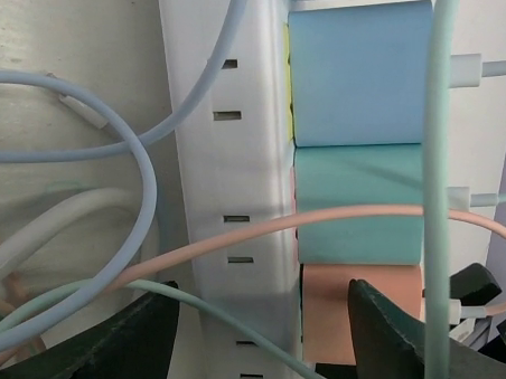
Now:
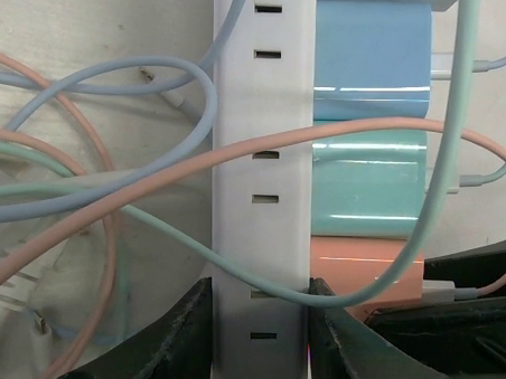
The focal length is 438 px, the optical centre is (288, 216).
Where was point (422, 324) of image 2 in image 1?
moved
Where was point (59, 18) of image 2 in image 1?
out of view
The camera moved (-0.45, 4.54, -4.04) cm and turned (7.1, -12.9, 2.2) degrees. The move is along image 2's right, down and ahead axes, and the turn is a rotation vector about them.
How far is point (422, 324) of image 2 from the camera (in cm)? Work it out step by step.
Match in image 1: it moved, so can't triangulate
Depth ≈ 13.4 cm
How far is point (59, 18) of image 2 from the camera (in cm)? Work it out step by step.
Match in image 1: out of view, so can't triangulate
Depth ≈ 15.2 cm
